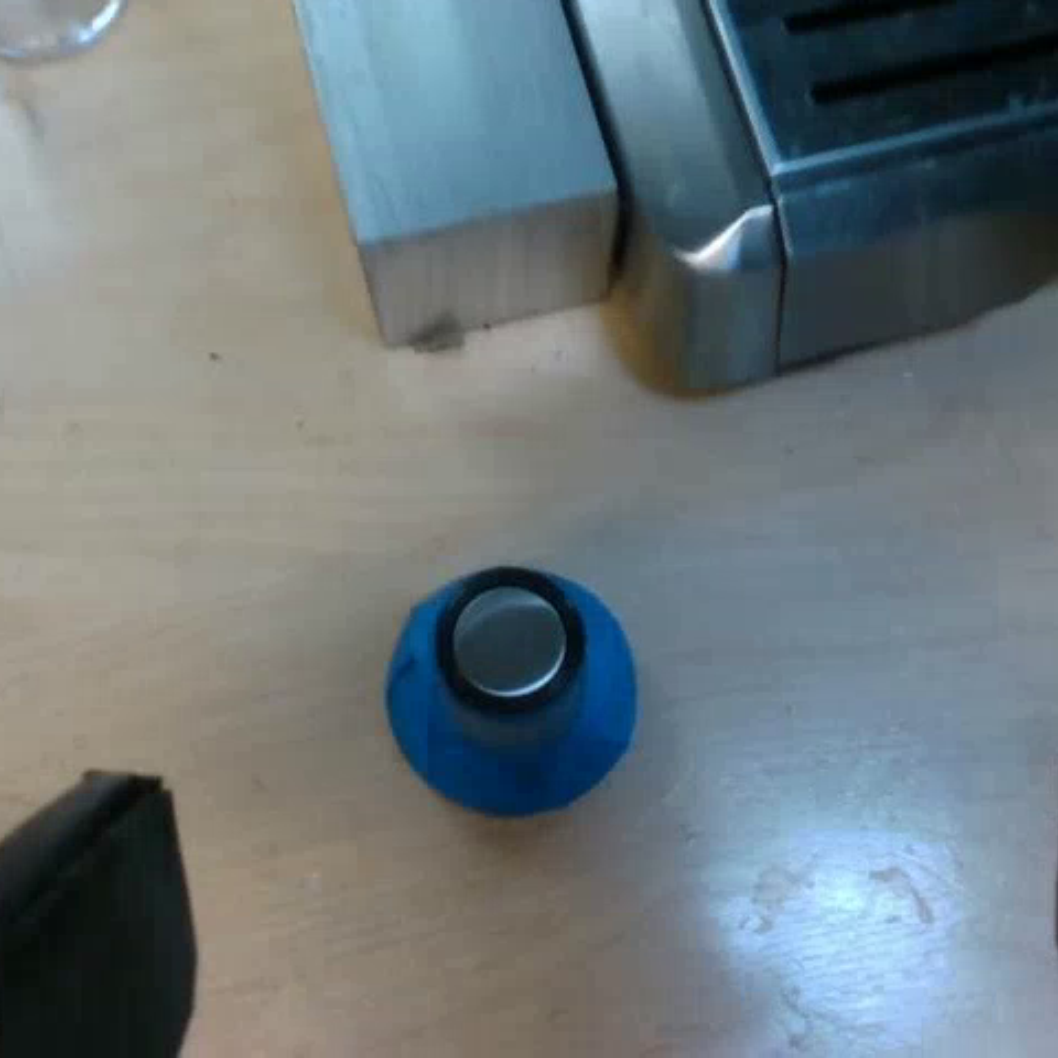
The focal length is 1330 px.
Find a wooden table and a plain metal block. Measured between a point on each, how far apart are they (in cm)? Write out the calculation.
Wooden table: pixel (195, 508), depth ≈ 28.7 cm
Plain metal block: pixel (470, 177), depth ≈ 25.2 cm
Difference in the image plane ≈ 8.7 cm
Depth difference = 28.7 - 25.2 = 3.5 cm
Straight-line distance = √(difference in the image plane² + depth difference²) = √(8.7² + 3.5²) = 9.4 cm
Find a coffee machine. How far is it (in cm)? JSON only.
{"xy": [922, 199], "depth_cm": 25.3}
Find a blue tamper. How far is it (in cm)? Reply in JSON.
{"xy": [510, 695], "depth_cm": 21.1}
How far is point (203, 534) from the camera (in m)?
0.286
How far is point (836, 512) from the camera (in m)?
0.294
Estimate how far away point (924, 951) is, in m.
0.273
